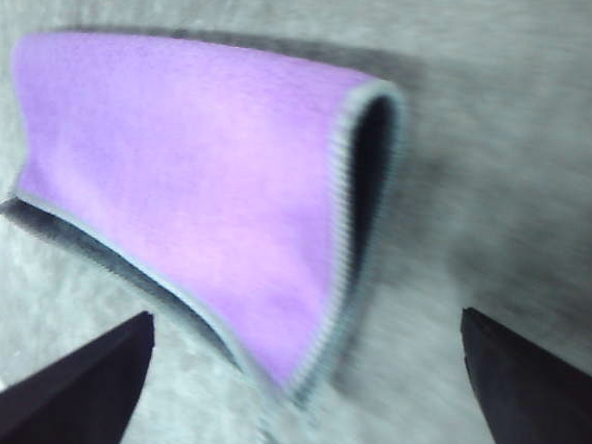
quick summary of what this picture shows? A folded purple cloth with pale stitched edges lies on a mottled grey surface, with two dark gripper fingertips at the bottom corners.
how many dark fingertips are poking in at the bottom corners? There are two.
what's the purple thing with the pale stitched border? a folded cloth
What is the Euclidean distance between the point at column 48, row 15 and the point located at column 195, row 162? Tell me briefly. About 0.175 metres, straight-line.
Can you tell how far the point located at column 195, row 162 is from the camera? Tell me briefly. Roughly 0.194 metres from the viewpoint.
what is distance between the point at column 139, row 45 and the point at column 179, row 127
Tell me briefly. Straight line: 0.042 metres.
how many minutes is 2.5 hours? 2.5 hours is 150 minutes.
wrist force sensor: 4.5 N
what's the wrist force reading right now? 4.5 N
